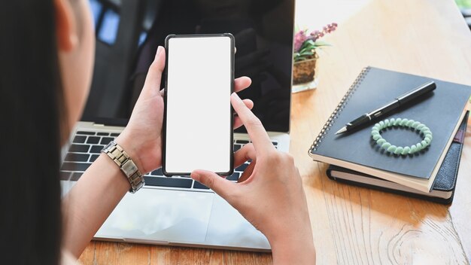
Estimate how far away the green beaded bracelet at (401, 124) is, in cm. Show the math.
Opposite edges: (371, 136), (432, 136)
Physical span across the view ≈ 10.0 cm
Apparent span = 432 − 371 = 61 px
Focal length ≈ 520 px
Distance = focal length × physical span ÷ apparent span = 520 × 10.0 ÷ 61 = 85.2 cm
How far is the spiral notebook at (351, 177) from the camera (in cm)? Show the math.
Opposite edges: (326, 175), (467, 119)
Physical span across the view ≈ 24.1 cm
Apparent span = √((467 − 326)² + (175 − 119)²) = 152 px
Distance = focal length × physical span ÷ apparent span = 520 × 24.1 ÷ 152 = 82.4 cm
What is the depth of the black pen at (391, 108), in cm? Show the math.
Opposite edges: (336, 134), (435, 84)
Physical span across the view ≈ 19.3 cm
Apparent span = √((435 − 336)² + (134 − 84)²) = 111 px
Distance = focal length × physical span ÷ apparent span = 520 × 19.3 ÷ 111 = 90.4 cm
